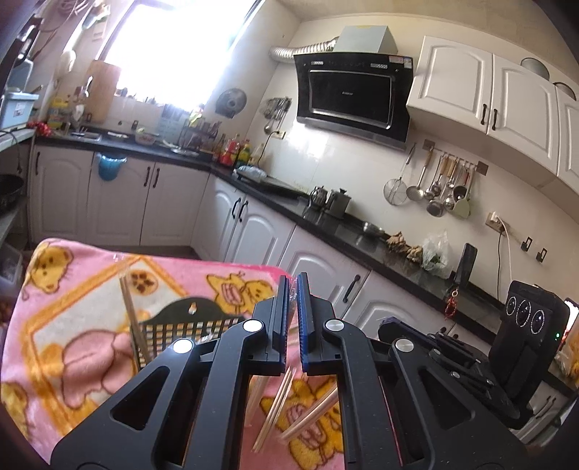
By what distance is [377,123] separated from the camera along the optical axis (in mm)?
1180

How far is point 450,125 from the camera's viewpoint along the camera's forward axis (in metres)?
0.82

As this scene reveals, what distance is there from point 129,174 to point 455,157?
75.23 inches

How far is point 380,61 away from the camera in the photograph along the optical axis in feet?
2.97

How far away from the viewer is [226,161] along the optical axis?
170.8 centimetres

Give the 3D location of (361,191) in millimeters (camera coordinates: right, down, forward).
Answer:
(467, -253, 1367)

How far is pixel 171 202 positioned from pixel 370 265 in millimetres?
1258

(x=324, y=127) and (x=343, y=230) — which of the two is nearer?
(x=343, y=230)

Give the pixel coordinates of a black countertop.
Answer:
[362,239]

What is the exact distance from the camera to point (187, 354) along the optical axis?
62 mm

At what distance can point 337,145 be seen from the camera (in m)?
1.49

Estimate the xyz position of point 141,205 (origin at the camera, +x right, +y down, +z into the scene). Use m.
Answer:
(-0.931, -0.155, 1.180)

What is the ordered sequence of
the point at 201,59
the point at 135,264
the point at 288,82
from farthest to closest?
the point at 288,82, the point at 201,59, the point at 135,264

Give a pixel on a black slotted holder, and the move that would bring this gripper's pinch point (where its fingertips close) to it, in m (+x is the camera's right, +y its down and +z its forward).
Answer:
[188, 325], offset (-0.137, 0.096, 0.133)

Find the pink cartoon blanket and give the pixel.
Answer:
[72, 325]

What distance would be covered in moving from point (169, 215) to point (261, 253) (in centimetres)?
74.9

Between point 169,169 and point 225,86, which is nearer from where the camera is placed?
point 169,169

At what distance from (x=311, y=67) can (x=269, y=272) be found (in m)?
1.41

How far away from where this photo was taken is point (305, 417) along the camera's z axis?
0.28m

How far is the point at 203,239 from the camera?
4.918ft

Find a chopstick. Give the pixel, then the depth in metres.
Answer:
(132, 318), 0.204 metres
